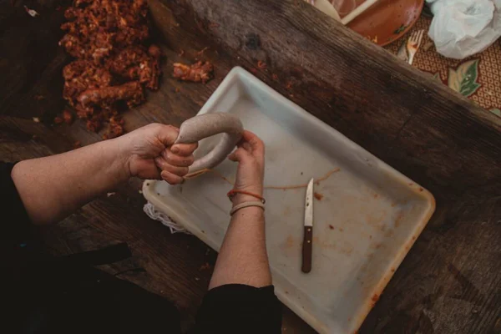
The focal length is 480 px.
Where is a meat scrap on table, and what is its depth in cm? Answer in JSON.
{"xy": [194, 72], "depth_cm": 102.7}
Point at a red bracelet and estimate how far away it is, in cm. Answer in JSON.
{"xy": [243, 192], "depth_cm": 81.2}
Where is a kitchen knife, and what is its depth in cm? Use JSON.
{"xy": [308, 230], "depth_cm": 91.6}
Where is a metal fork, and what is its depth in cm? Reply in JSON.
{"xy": [414, 44], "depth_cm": 113.8}
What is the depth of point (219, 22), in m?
0.933
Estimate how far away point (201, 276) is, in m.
0.927
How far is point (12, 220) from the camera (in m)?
0.705
